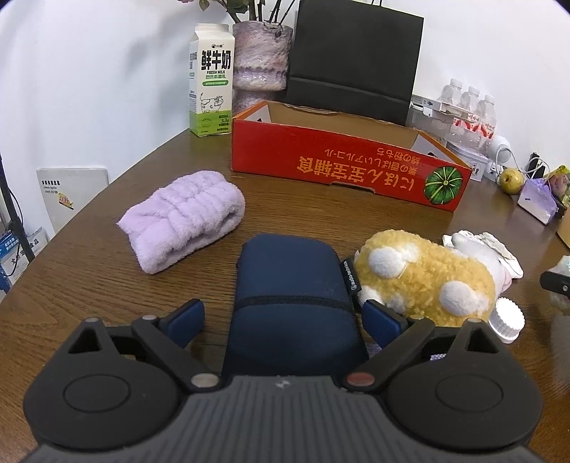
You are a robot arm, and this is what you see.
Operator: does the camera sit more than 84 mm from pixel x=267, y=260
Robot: yep
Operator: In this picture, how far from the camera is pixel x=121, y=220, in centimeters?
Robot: Roughly 17 cm.
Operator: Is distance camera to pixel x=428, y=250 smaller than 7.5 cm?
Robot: nope
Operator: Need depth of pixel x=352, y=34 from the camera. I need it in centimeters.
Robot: 39 cm.
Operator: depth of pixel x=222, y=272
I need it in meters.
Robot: Roughly 0.19 m.
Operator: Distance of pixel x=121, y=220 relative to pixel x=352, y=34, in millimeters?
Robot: Best guess: 510 mm.
